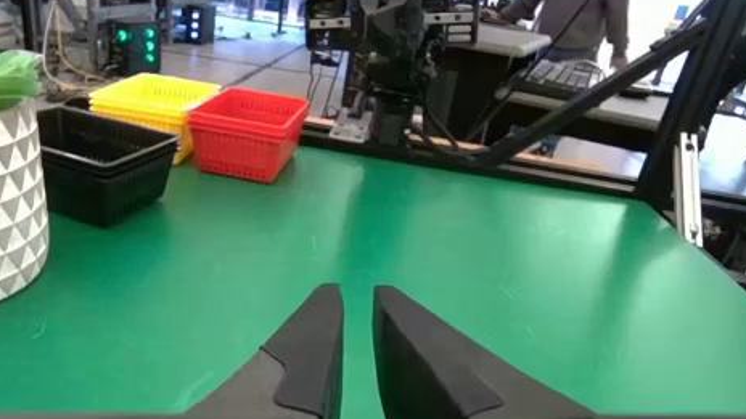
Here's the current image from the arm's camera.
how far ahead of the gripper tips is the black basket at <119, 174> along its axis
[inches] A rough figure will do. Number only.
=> 13
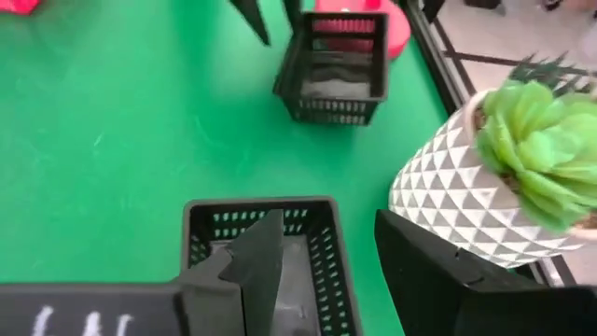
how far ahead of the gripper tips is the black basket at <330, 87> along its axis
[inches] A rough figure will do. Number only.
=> 10
